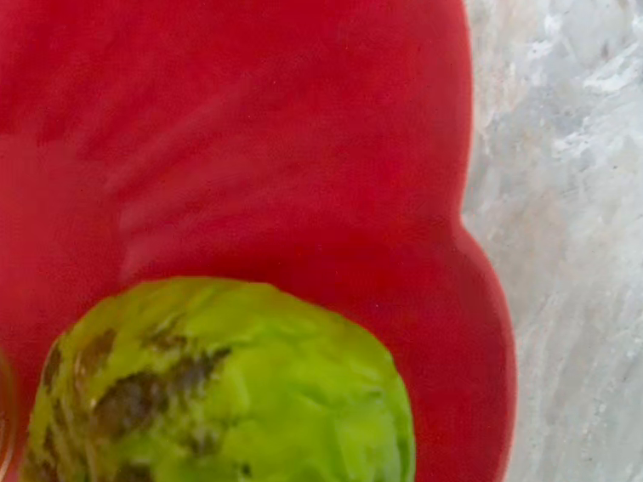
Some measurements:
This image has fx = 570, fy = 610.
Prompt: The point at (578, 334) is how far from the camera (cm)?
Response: roughly 25.7 cm

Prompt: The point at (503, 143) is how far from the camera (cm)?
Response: roughly 20.9 cm

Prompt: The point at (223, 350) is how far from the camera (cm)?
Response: roughly 8.4 cm

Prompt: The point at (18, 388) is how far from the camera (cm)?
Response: roughly 11.5 cm

